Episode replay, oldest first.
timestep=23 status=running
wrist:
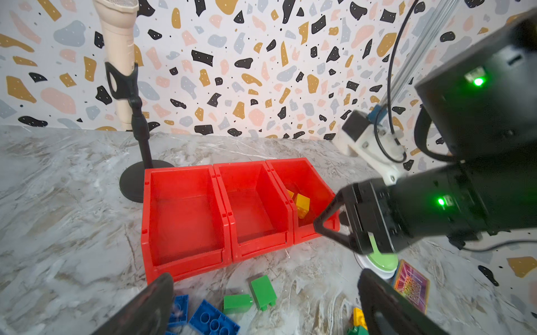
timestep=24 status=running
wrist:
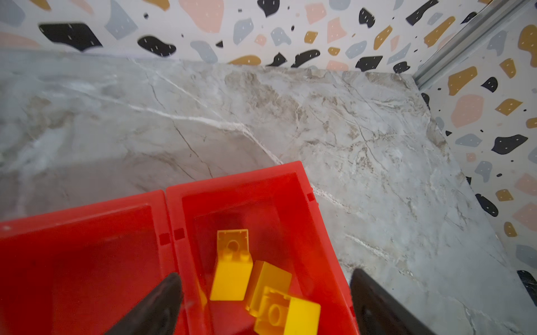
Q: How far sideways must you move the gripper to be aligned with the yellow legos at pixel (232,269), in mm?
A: 27 to the left
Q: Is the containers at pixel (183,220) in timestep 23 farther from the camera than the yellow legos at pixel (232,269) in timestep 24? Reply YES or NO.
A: YES
